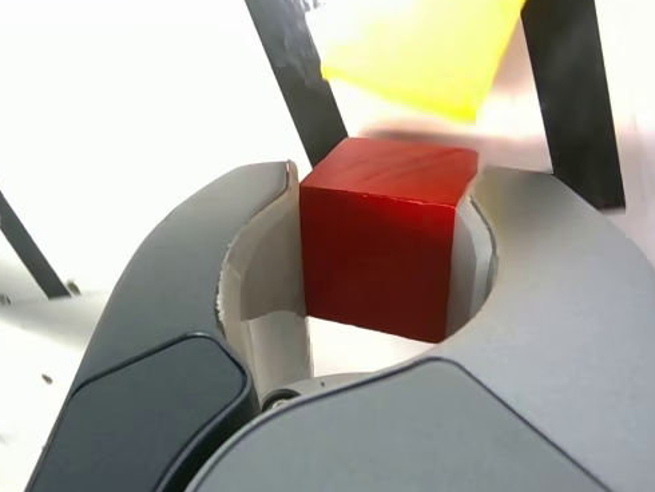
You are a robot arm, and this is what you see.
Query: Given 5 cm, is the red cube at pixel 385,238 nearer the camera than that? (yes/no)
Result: no
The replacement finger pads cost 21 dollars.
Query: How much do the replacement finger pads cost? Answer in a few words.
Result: 21 dollars
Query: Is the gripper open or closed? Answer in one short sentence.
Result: The gripper is closed on the red object.
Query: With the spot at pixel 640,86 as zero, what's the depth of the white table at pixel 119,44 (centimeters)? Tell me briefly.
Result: 4.2 cm behind.
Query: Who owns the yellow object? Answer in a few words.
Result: Can't tell from the photo.
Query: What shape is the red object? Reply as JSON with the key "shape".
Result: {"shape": "cube"}
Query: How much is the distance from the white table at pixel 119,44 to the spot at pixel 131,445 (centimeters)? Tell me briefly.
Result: I'd say 17.1 cm.
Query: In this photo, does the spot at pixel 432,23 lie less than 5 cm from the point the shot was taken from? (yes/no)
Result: no
